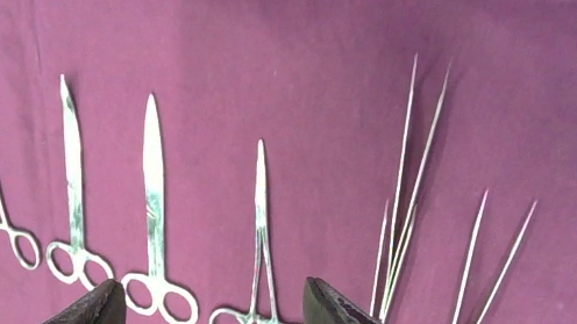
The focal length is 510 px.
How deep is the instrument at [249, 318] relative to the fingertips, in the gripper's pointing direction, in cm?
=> 5.4cm
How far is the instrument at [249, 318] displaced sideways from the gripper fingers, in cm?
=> right by 1.6cm
